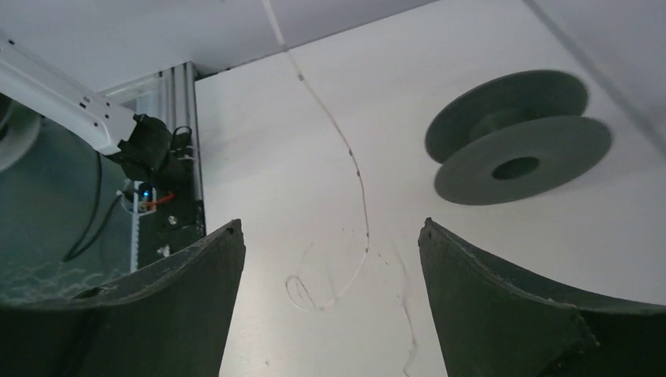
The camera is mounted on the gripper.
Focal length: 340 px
Sideways, where's the spool @ (514, 143) compared to the fingertips in millimeters?
195 mm to the right

What distance along the pointing axis separates the jaws from the spool @ (514, 143) in millimeters?
185 mm

